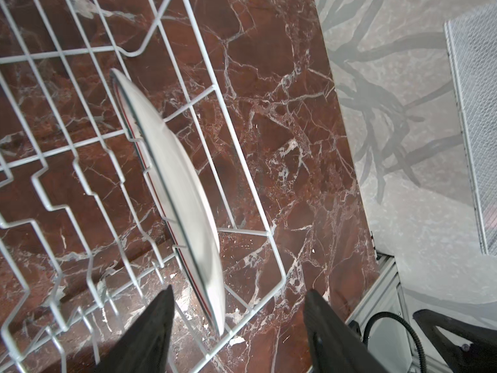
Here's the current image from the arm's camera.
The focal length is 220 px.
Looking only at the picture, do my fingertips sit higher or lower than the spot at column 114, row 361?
Higher.
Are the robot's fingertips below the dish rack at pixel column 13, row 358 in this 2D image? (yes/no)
No.
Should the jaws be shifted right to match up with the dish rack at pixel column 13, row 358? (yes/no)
No.
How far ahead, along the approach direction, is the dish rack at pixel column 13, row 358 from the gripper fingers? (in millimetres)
53 millimetres.
